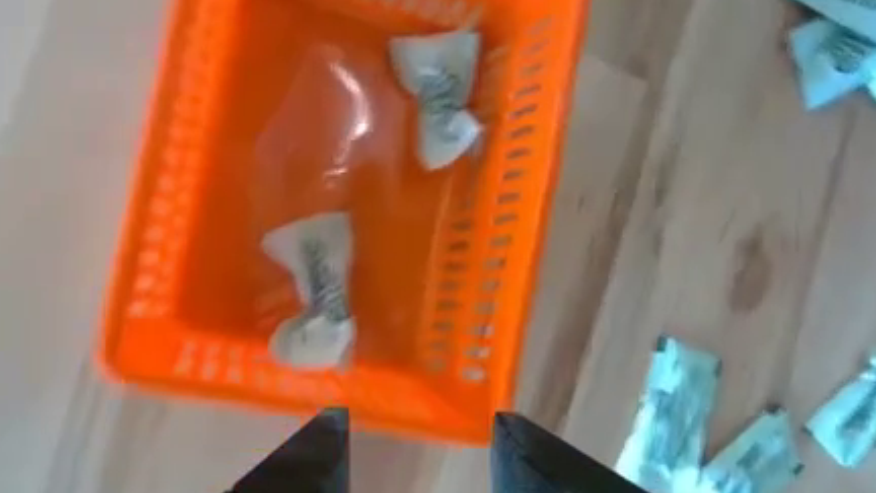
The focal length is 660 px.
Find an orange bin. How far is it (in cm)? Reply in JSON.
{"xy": [453, 236], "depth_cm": 23.7}
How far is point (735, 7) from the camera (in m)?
0.273
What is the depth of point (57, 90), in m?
0.211
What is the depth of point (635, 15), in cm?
26.1
